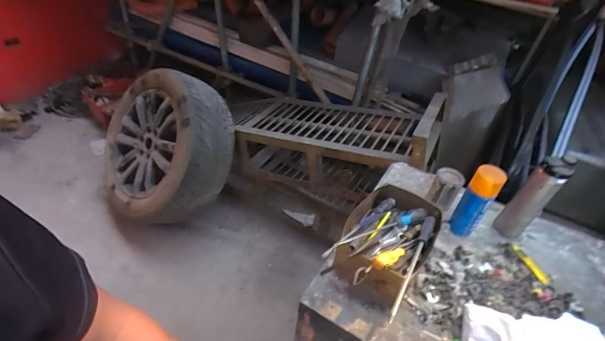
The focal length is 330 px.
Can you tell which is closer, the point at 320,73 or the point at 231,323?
the point at 231,323

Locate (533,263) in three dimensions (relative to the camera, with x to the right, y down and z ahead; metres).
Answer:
(0.575, 0.231, 0.831)

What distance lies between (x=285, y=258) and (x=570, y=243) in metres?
1.093

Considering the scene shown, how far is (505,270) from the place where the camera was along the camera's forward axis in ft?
2.634

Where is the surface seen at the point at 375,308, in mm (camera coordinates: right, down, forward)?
(153, 290, 704)

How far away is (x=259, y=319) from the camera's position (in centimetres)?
139.3

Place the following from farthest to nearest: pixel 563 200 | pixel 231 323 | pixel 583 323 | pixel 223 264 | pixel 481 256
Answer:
pixel 563 200
pixel 223 264
pixel 231 323
pixel 481 256
pixel 583 323

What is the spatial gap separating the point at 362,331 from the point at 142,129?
4.479 ft

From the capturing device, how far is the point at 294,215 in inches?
72.60

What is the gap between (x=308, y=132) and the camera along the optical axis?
5.129 ft

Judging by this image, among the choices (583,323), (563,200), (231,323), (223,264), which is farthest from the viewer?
(563,200)

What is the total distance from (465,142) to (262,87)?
126.2cm

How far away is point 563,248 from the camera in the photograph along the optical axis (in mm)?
869

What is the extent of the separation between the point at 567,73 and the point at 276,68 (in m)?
1.527

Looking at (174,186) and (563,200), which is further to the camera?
(563,200)

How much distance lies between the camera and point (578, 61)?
1478 mm

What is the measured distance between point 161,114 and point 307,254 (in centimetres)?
93.7

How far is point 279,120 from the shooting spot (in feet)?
5.487

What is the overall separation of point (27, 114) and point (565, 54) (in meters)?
3.062

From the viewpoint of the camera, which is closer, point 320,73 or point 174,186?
point 174,186

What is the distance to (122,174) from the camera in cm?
158.8

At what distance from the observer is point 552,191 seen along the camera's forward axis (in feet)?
2.515

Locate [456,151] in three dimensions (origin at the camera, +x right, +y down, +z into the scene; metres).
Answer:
(0.917, -0.116, 1.986)
